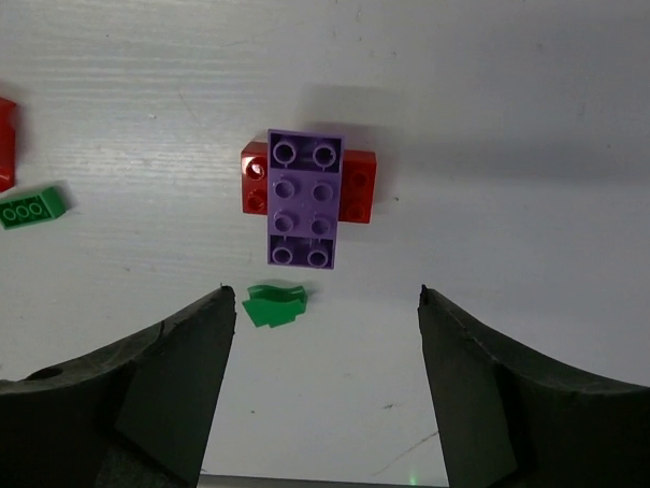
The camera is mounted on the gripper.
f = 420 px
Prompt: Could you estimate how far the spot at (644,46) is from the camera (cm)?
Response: About 18.1 cm from the camera.

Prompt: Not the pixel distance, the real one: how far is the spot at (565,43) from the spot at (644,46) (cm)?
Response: Straight line: 3.5 cm.

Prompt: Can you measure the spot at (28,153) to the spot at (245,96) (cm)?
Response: I get 12.1 cm.

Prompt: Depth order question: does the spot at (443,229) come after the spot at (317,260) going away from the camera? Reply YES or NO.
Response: YES

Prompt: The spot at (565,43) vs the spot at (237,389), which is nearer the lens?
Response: The spot at (565,43) is nearer the lens.

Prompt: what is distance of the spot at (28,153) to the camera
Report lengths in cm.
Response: Depth: 22.4 cm.

